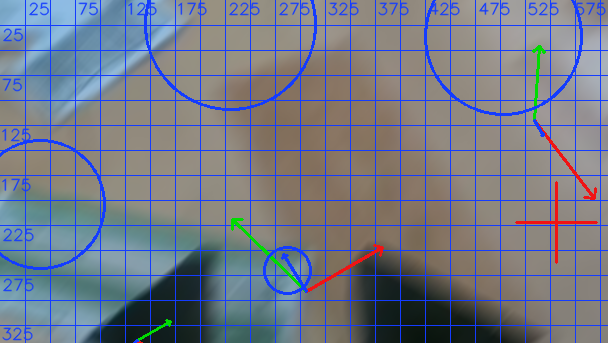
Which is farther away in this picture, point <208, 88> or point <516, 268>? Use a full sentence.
Between point <208, 88> and point <516, 268>, the greater distance from the camera belongs to point <208, 88>.
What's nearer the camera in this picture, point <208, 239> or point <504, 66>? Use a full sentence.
Between point <208, 239> and point <504, 66>, the one more in the foreground is point <208, 239>.
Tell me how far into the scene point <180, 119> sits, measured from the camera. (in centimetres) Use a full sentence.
From the lens, point <180, 119> is about 16.3 cm away.
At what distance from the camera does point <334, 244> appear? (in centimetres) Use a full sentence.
In camera coordinates, point <334, 244> has a depth of 14.2 cm.
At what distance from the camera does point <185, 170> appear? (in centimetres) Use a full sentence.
Point <185, 170> sits 15.2 cm from the camera.
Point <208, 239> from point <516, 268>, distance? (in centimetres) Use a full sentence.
As the crow flies, point <208, 239> to point <516, 268> is 7.6 cm.
